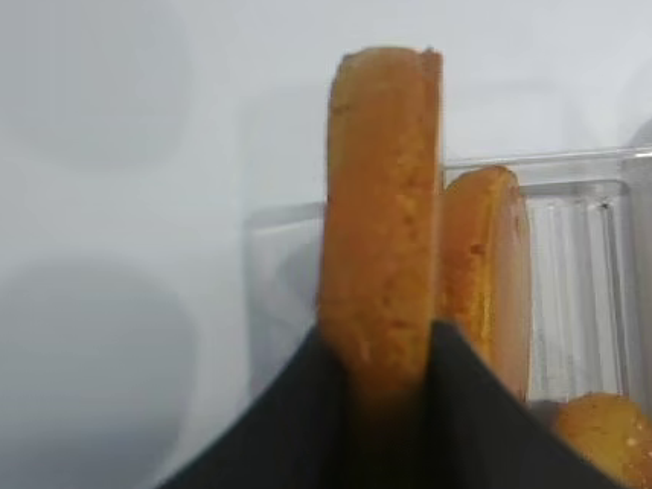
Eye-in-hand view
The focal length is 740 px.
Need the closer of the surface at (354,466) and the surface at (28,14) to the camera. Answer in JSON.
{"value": "surface at (354,466)"}
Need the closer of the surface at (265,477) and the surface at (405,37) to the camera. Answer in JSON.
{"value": "surface at (265,477)"}
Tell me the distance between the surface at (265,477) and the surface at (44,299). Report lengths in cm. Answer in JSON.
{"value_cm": 24.8}
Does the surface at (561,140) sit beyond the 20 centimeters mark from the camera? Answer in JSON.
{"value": true}
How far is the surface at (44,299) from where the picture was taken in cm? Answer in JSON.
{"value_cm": 29.9}
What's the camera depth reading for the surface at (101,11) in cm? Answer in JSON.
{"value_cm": 29.9}
